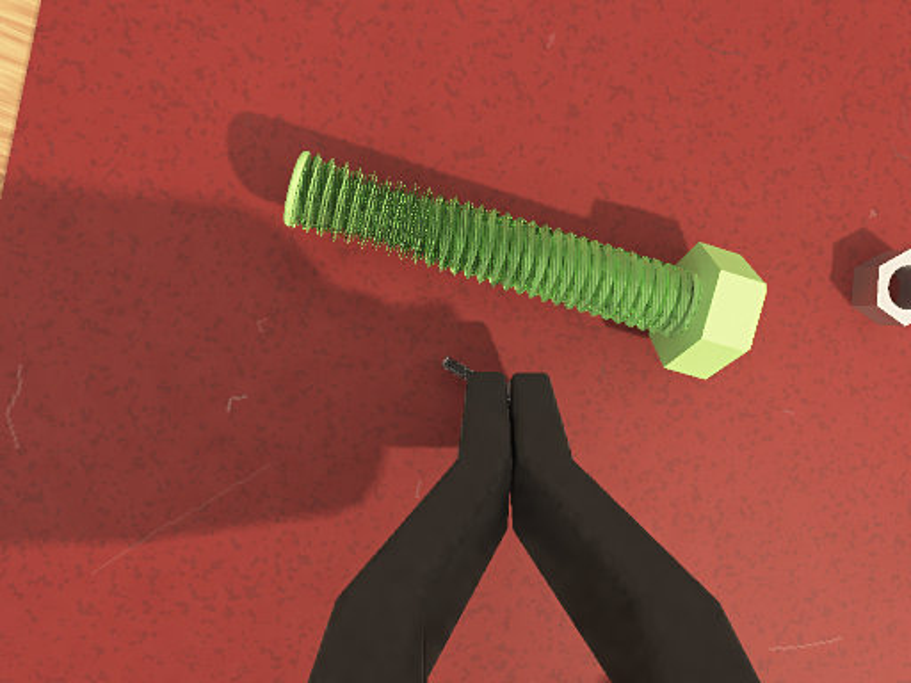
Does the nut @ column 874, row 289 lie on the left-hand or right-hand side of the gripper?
Going by the photo, right.

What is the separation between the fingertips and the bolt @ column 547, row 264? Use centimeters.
The fingertips are 3.4 centimeters from the bolt @ column 547, row 264.

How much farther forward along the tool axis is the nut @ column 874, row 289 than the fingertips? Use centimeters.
2.7 centimeters more.

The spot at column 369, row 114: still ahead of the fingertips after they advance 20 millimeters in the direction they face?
Yep

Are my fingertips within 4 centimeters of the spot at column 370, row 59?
Nope

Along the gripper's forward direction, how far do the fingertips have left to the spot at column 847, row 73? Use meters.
0.062 meters from the fingertips.

